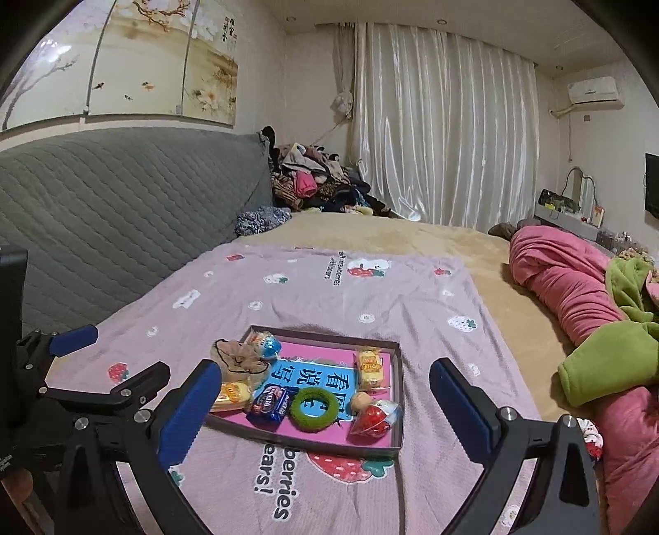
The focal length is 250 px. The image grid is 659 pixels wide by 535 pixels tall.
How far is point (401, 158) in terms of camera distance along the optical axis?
84.82 inches

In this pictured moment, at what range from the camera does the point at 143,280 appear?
0.69 m

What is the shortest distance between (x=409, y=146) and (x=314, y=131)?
0.99 metres

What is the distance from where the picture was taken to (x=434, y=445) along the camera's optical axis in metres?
0.29

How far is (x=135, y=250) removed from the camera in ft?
2.15

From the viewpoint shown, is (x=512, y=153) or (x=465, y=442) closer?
(x=465, y=442)

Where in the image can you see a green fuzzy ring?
(315, 408)

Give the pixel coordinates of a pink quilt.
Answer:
[564,280]

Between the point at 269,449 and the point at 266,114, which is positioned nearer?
the point at 269,449

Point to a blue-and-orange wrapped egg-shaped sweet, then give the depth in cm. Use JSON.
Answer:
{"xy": [268, 344], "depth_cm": 43.9}

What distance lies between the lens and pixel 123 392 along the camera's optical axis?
3.82 inches

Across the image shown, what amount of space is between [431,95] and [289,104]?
1505mm

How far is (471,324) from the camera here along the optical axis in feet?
1.77

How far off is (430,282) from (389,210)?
1559mm

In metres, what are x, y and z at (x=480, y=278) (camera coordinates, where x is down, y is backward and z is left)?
(-0.033, -0.780, -0.545)

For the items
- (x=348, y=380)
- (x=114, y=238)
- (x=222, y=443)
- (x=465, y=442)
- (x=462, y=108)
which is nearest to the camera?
(x=465, y=442)

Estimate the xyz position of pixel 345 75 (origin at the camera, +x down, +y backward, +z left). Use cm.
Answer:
(-221.3, -193.2, -18.9)

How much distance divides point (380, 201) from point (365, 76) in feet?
4.53

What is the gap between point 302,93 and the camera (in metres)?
2.13

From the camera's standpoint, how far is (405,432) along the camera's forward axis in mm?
318

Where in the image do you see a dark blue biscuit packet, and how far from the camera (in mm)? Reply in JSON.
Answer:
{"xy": [270, 405], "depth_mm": 333}

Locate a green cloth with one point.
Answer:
(609, 358)
